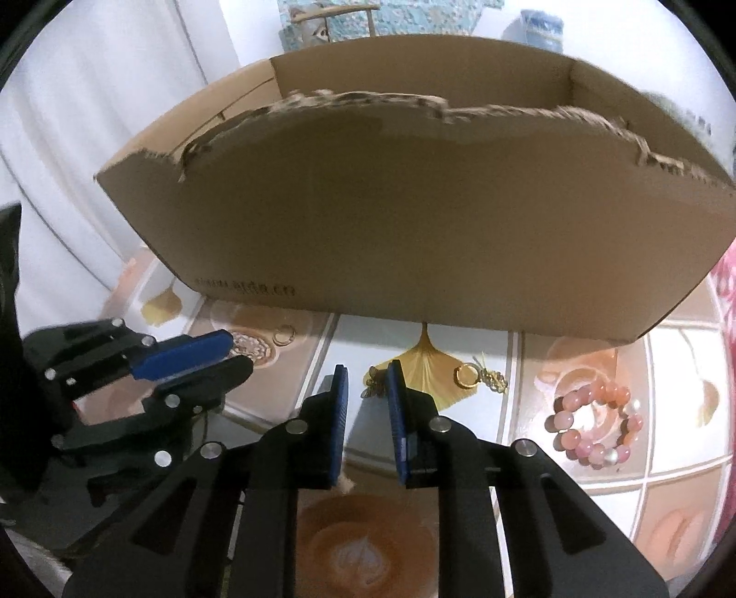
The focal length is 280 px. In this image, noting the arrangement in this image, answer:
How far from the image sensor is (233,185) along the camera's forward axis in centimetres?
7.8

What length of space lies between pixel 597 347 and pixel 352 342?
13.5 centimetres

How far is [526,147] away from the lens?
50 millimetres

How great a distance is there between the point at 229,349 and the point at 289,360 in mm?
38

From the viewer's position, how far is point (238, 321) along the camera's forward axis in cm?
15.8

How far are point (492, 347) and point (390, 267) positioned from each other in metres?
0.067

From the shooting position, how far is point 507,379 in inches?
4.59

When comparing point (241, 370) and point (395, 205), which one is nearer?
point (395, 205)

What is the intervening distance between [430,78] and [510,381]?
0.248 m

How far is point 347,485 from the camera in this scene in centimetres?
10.3

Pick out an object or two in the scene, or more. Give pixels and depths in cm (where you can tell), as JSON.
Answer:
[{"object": "pink bead bracelet", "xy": [594, 423]}, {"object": "little gold charm", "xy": [495, 380], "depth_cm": 11.7}, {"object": "gold ring", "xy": [467, 375]}]

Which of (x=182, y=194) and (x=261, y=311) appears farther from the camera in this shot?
(x=261, y=311)

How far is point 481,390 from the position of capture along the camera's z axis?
0.117 meters

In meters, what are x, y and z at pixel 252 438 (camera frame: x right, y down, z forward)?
(-0.054, 0.065, 0.119)

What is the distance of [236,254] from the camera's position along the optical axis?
0.117 meters

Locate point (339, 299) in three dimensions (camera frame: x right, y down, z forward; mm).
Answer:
(-12, -2, 135)

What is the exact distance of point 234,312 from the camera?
161 millimetres

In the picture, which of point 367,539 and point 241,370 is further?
point 241,370
